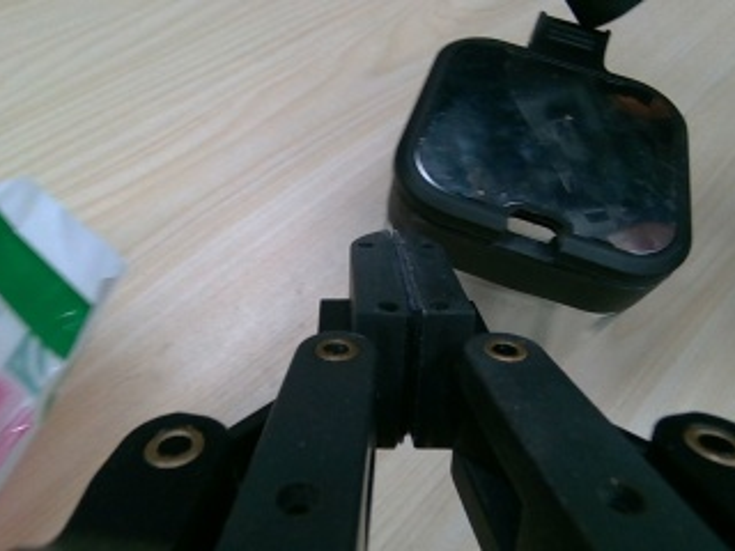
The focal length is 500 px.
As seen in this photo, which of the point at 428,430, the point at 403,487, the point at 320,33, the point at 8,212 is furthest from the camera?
the point at 320,33

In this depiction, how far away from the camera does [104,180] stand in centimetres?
21.9

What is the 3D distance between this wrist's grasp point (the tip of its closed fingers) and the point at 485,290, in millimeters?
105

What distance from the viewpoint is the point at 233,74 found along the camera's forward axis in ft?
0.867

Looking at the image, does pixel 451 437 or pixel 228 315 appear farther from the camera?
pixel 228 315

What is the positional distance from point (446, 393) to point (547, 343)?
0.132 metres

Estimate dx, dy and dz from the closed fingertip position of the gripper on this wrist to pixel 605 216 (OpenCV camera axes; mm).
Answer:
(49, -21, 4)

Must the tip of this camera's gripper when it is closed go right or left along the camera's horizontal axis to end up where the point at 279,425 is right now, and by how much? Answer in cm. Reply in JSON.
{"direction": "left", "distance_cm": 1.8}

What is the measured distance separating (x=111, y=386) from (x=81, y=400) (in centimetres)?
1.0

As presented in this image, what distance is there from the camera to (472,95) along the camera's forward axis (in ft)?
0.448

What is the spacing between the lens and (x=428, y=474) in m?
0.169

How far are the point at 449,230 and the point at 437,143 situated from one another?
0.024 metres

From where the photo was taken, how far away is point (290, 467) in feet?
0.179

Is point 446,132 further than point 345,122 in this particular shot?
No

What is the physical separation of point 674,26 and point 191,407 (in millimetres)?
377

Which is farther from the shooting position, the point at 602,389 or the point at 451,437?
the point at 602,389

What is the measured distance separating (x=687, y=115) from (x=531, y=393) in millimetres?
293

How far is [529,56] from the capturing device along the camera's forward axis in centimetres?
14.9

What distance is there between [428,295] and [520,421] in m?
0.029

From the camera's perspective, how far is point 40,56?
0.256m

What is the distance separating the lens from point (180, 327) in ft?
0.614

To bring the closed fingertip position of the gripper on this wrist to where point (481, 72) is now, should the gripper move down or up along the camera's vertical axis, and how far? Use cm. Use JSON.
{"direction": "up", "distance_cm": 6.5}

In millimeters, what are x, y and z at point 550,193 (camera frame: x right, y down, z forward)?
(44, -20, 120)

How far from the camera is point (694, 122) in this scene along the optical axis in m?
0.284

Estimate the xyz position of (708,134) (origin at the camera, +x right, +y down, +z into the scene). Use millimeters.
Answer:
(190, -79, 279)

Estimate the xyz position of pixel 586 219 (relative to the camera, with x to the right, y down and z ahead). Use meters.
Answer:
(0.051, -0.013, 0.117)

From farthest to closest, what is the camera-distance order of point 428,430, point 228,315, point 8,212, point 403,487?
point 228,315 → point 403,487 → point 8,212 → point 428,430
